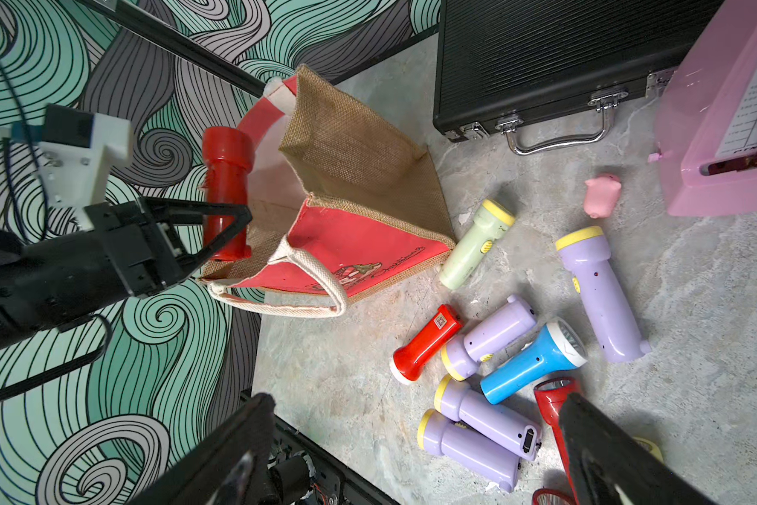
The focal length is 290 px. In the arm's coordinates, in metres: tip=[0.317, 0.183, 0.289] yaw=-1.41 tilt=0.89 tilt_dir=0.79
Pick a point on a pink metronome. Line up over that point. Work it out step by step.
Pink metronome: pixel (738, 104)
Where the gripper would land: (557, 347)
Offset right in the picture ~ 0.129 m
Offset up in the picture ~ 0.146 m
Picture right, in the arm's axes = (cos(yaw), sin(yaw)) = (cos(-1.41), sin(-1.41)) = (0.160, -0.987)
Picture up, in the arm's axes = (-sin(yaw), cos(yaw)) = (0.987, 0.160)
Move = offset right * picture right + offset up * picture up = 0.129 * (0.160, -0.987) + 0.146 * (0.987, 0.160) = (0.165, -0.104) m
Goal = tip + move = (0.317, 0.183) + (0.165, -0.104) = (0.482, 0.079) m
Distance to move = sqrt(0.165**2 + (-0.104)**2) = 0.195 m
Lined up to begin with (within 0.02 m)? 0.195 >= 0.02, so no
